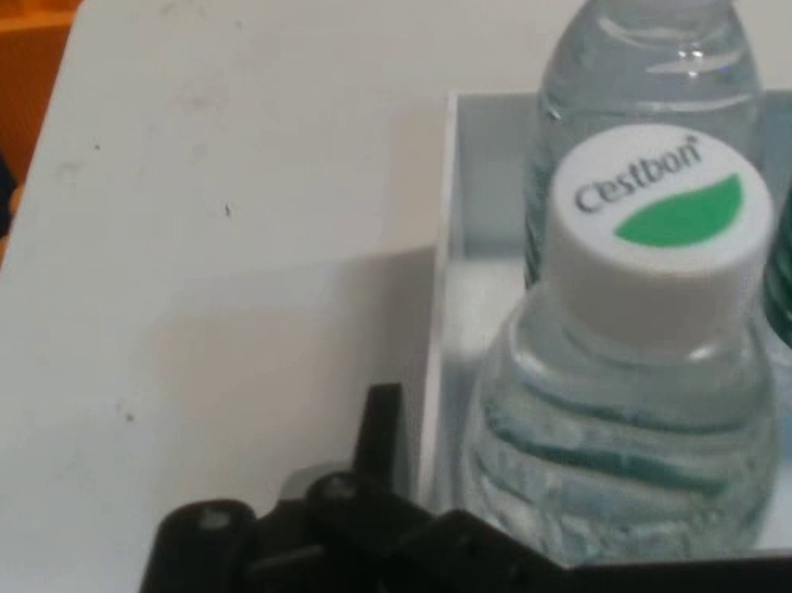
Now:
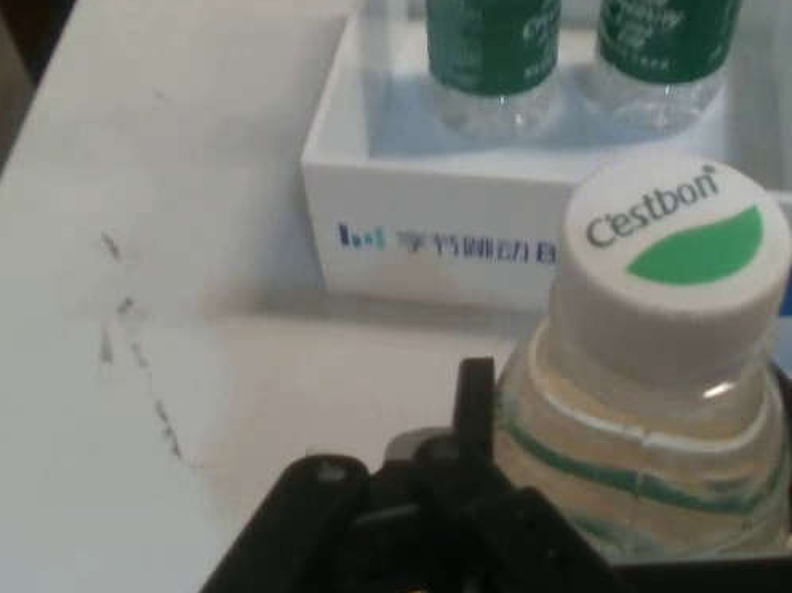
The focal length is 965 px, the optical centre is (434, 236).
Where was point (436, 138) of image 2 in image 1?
hidden
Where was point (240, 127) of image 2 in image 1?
[252, 463]
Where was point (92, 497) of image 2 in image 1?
out of view
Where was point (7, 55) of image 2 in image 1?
out of view
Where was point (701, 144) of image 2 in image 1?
out of view
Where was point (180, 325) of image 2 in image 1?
out of view
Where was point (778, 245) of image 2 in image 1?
moved
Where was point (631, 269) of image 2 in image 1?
moved
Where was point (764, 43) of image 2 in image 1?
out of view
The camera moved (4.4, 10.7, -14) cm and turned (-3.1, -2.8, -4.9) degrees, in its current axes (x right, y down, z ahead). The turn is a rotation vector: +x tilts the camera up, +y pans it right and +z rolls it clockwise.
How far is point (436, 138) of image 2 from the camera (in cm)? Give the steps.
In image 1: hidden, so can't triangulate
Depth by eye ≈ 45.9 cm
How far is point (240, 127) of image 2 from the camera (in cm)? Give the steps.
In image 1: (252, 463)
Lens distortion: small
With the camera's turn undone = (252, 463) rotated by (3.1, 2.8, 4.9) degrees = (286, 393)
Disparity in y = 393 − 127 = 266 px
Pixels from centre = 393 − 236 = 157 px
Depth = (focal length × move down − pixels from centre × move ahead) / disparity = (965 × 10.7 − 157 × (-14)) / 266 = (10325.5 − (-2198)) / 266 = 12523.5 / 266 = 47.1 cm
